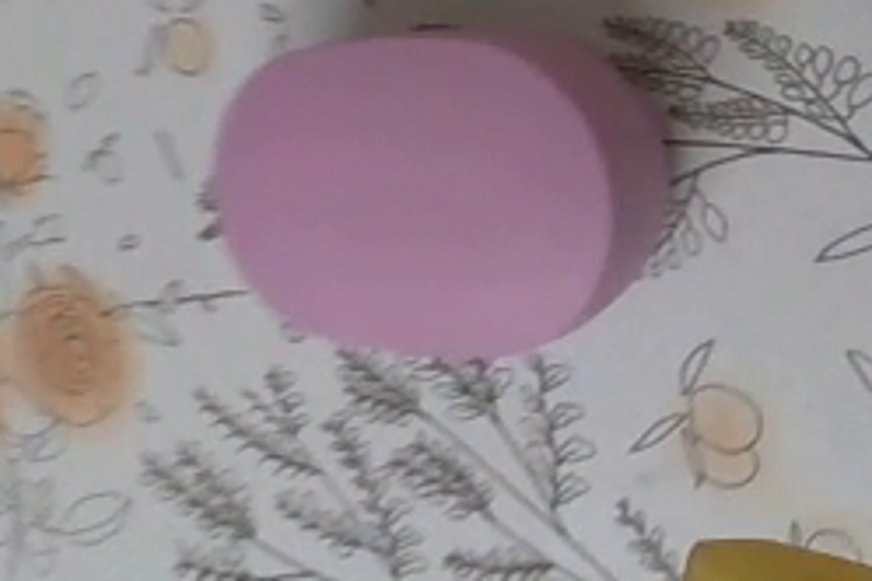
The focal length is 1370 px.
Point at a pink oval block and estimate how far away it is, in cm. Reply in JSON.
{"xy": [436, 194], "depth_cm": 16.8}
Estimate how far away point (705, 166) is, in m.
0.17
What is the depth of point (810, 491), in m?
0.17
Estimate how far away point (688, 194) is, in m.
0.17
